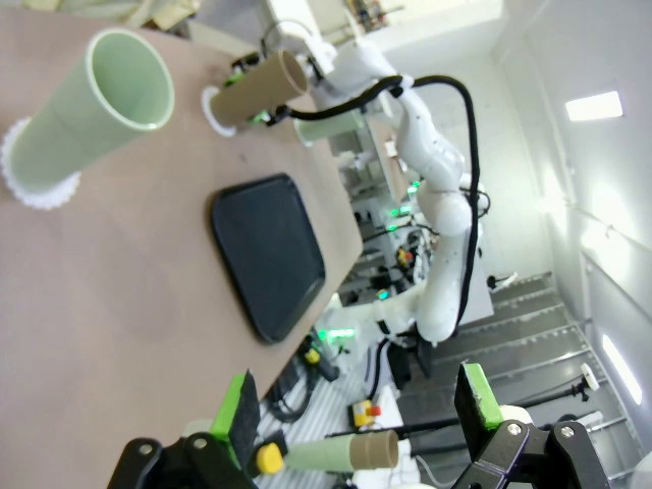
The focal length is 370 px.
Ranking the point at (519, 291) and the point at (136, 347) by depth, the farther comes out as the point at (519, 291).
Judging by eye, the point at (567, 168) is three hundred sixty-five centimetres from the camera.
The z-distance from the camera to the point at (180, 333) is forty-two centimetres.
Of the point at (159, 429) and the point at (563, 26), the one nearer the lens is the point at (159, 429).
The distance from the camera to the point at (534, 392) is three hundred thirty-six centimetres.
The direct distance between the point at (534, 392) and the point at (519, 291) works out to one hundred ninety-six centimetres.
The distance from the point at (136, 347) to the point at (567, 168) is four hundred sixty-two centimetres.
